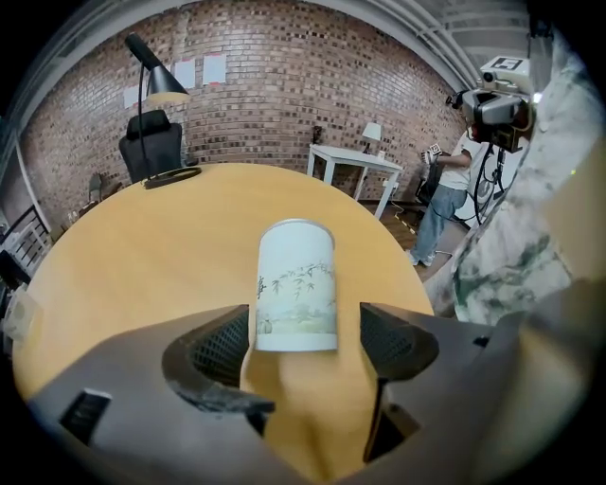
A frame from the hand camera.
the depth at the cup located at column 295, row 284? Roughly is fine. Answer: ~89 millimetres
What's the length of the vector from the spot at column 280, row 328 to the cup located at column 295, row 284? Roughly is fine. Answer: ~28 millimetres
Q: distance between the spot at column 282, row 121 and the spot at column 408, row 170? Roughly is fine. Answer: ~2086 millimetres
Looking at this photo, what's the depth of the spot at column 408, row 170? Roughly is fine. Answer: ~1913 millimetres
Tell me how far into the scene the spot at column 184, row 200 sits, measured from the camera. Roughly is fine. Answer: ~269 millimetres
